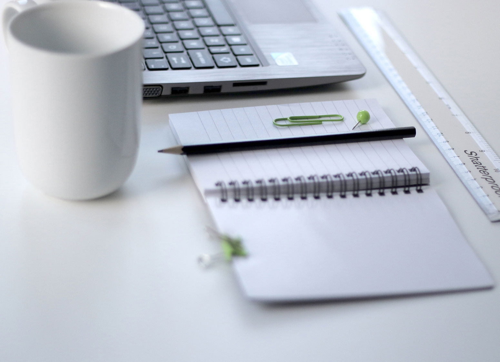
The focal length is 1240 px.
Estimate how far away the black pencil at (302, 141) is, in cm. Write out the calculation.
Edge pixels: (159, 151), (416, 132)
Physical size parallel to the image plane ≈ 17.0 cm
Size in pixels = √((416 − 159)² + (151 − 132)²) = 258 px
Depth = focal length × physical size / size in pixels = 1240 × 17.0 / 258 = 81.7 cm
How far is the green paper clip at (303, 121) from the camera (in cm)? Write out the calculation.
Edge pixels: (272, 122), (343, 118)
Physical size parallel to the image plane ≈ 4.8 cm
Size in pixels = √((343 − 272)² + (122 − 118)²) = 71 px
Depth = focal length × physical size / size in pixels = 1240 × 4.8 / 71 = 83.8 cm
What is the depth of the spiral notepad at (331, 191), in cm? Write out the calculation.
Edge pixels: (169, 116), (493, 283)
Physical size parallel to the image plane ≈ 23.0 cm
Size in pixels = √((493 − 169)² + (283 − 116)²) = 365 px
Depth = focal length × physical size / size in pixels = 1240 × 23.0 / 365 = 78.1 cm
